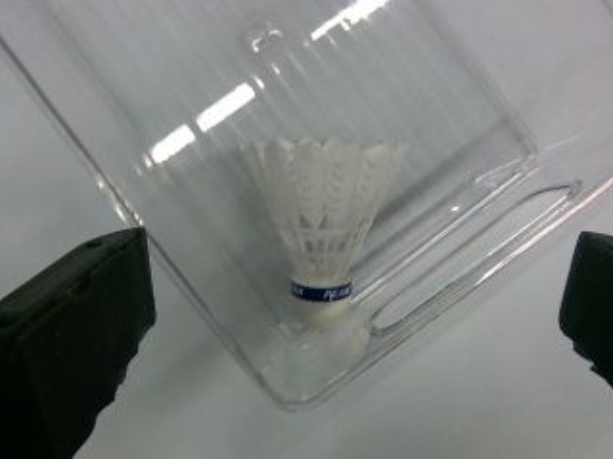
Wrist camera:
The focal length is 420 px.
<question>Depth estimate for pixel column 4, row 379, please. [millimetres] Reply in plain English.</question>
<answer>Pixel column 4, row 379 sits about 56 millimetres away.</answer>
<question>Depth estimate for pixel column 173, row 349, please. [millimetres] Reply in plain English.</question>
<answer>Pixel column 173, row 349 sits about 192 millimetres away.</answer>
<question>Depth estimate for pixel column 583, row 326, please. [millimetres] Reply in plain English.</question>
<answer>Pixel column 583, row 326 sits about 81 millimetres away.</answer>
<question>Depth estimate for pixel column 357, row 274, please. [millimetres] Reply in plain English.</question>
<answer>Pixel column 357, row 274 sits about 194 millimetres away.</answer>
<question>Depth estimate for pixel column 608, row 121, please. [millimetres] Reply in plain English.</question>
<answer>Pixel column 608, row 121 sits about 198 millimetres away.</answer>
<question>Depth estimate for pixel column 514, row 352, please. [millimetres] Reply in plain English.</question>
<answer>Pixel column 514, row 352 sits about 195 millimetres away.</answer>
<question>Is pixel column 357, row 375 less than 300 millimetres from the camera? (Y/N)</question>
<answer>Y.</answer>
